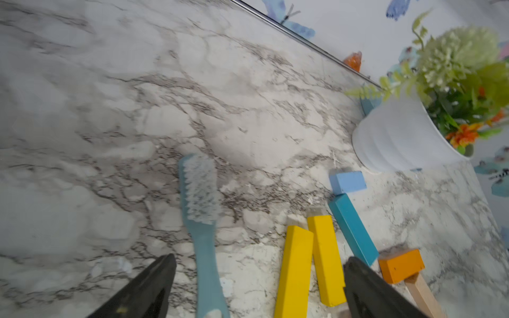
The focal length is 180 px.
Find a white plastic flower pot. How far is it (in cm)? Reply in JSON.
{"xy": [398, 140], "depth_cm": 25.2}
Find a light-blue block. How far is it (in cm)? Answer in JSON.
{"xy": [352, 228], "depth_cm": 24.6}
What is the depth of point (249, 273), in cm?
18.7
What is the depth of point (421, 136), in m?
0.228
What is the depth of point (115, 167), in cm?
16.7
